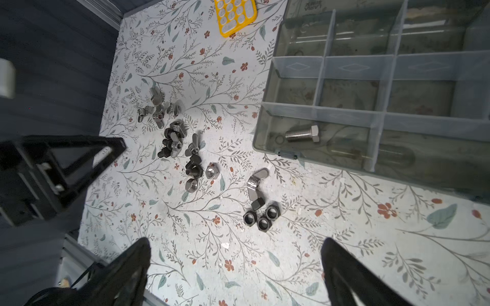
> Relative to the silver hex nut at pixel 212,172, does the gripper go toward or away from it when sliding slightly left in the camera's view?
Toward.
> Which direction in the picture, right or left, would the silver hex nut at pixel 212,172 travel if it were pushed directly toward the gripper?
Right.
